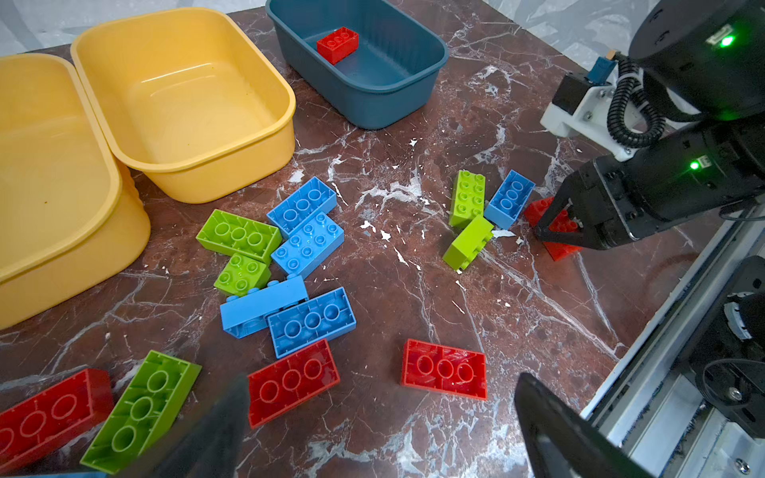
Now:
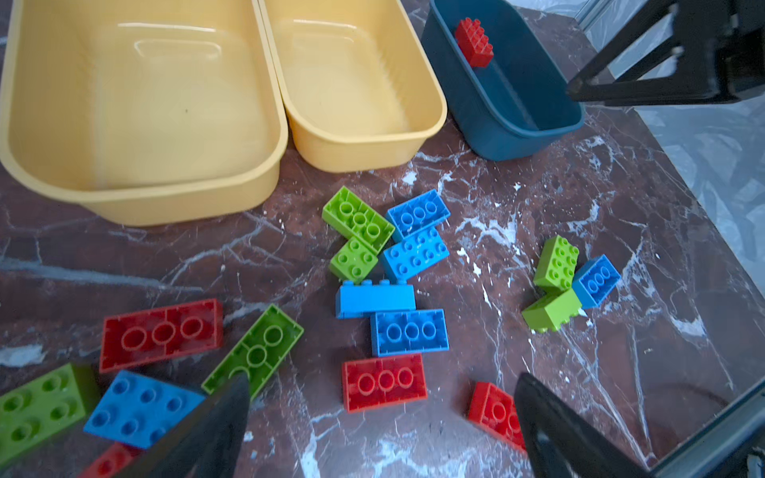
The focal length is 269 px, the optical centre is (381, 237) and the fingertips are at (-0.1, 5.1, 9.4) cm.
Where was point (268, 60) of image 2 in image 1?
[94, 125]
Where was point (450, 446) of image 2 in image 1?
[389, 421]
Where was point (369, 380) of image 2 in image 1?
[272, 387]
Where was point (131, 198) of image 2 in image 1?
out of view
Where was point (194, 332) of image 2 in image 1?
[68, 410]
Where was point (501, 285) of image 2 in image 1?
[415, 240]
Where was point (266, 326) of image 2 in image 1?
[149, 375]
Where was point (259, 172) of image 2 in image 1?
[89, 226]
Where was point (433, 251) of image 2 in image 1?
[324, 235]
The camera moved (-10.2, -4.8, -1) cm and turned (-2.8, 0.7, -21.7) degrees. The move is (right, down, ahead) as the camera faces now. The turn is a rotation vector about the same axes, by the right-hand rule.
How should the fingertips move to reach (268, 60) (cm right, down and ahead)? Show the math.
Same point in image 1: (94, 125)
Lens distortion: small
Without the rotation = (94, 125) rotated by (2.8, -0.7, 21.7) degrees = (145, 4)
Parallax in x = 145 - 268 = -123 px
Pixels from centre = 145 - 381 = -236 px
Depth = (focal length * move right - pixels from centre * move ahead) / parallax = (269 * (-10.2) - (-236) * (-1)) / (-123) = (-2743.8 - 236) / (-123) = -2979.8 / (-123) = 24.2 cm
Right of the camera: about -10.1 cm
Down from the camera: about -14.9 cm
From the fingertips = (right, down, depth) - fingertips = (-10.1, -14.9, 24.2) - (-0.1, 5.1, 9.4) = (-10.0, -20.0, 14.8) cm
Would the fingertips close on that exact spot? no
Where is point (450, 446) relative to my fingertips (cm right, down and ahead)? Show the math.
Same point in image 1: (389, 421)
Lens distortion: small
Without the rotation = (389, 421) rotated by (2.8, -0.7, 21.7) degrees = (321, 393)
Parallax in x = 321 - 450 = -129 px
Pixels from centre = 321 - 381 = -60 px
Depth = (focal length * move right - pixels from centre * move ahead) / parallax = (269 * (-10.2) - (-60) * (-1)) / (-129) = (-2743.8 - 60) / (-129) = -2803.8 / (-129) = 21.7 cm
Right of the camera: about 5.6 cm
Down from the camera: about 15.8 cm
From the fingertips = (right, down, depth) - fingertips = (5.6, 15.8, 21.7) - (-0.1, 5.1, 9.4) = (5.7, 10.7, 12.3) cm
Would the fingertips close on that exact spot? no
